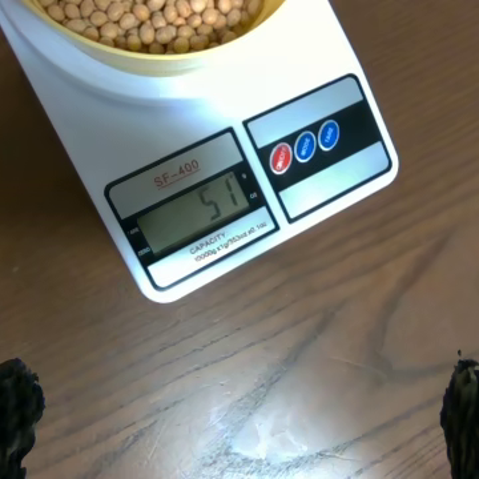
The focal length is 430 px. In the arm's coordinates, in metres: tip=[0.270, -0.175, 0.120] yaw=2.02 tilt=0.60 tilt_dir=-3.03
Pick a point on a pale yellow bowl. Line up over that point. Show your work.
Pale yellow bowl: at (143, 64)
Spot straight below the gripper: (190, 332)
Error right in the picture ≈ -0.026 m
Error up in the picture ≈ 0.108 m
Picture right, in the arm's axes = (cos(yaw), sin(yaw)) = (cos(2.02), sin(2.02)) = (-0.434, 0.901)
Picture up, in the arm's axes = (-sin(yaw), cos(yaw)) = (-0.901, -0.434)
Move = error right * picture right + error up * picture up = -0.026 * (-0.434, 0.901) + 0.108 * (-0.901, -0.434) = (-0.086, -0.070) m
New position = tip + move = (0.270, -0.175) + (-0.086, -0.070) = (0.184, -0.245) m
Length of the move = sqrt((-0.086)^2 + (-0.070)^2) = 0.111 m
Lined up to begin with (within 0.02 m)? 0.111 >= 0.02, so no
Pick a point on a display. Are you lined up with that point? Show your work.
Display: at (186, 217)
Spot straight below the gripper: (190, 332)
Error right in the picture ≈ -0.004 m
Error up in the picture ≈ 0.055 m
Picture right, in the arm's axes = (cos(yaw), sin(yaw)) = (cos(2.02), sin(2.02)) = (-0.434, 0.901)
Picture up, in the arm's axes = (-sin(yaw), cos(yaw)) = (-0.901, -0.434)
Move = error right * picture right + error up * picture up = -0.004 * (-0.434, 0.901) + 0.055 * (-0.901, -0.434) = (-0.048, -0.027) m
New position = tip + move = (0.270, -0.175) + (-0.048, -0.027) = (0.222, -0.202) m
Length of the move = sqrt((-0.048)^2 + (-0.027)^2) = 0.055 m
Lined up (within 0.02 m)? 0.055 >= 0.02, so no
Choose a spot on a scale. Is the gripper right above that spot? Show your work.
Scale: at (225, 152)
Spot straight below the gripper: (190, 332)
Error right in the picture ≈ 0.013 m
Error up in the picture ≈ 0.087 m
Picture right, in the arm's axes = (cos(yaw), sin(yaw)) = (cos(2.02), sin(2.02)) = (-0.434, 0.901)
Picture up, in the arm's axes = (-sin(yaw), cos(yaw)) = (-0.901, -0.434)
Move = error right * picture right + error up * picture up = 0.013 * (-0.434, 0.901) + 0.087 * (-0.901, -0.434) = (-0.084, -0.026) m
New position = tip + move = (0.270, -0.175) + (-0.084, -0.026) = (0.186, -0.201) m
Length of the move = sqrt((-0.084)^2 + (-0.026)^2) = 0.088 m
Lined up (within 0.02 m)? 0.088 >= 0.02, so no
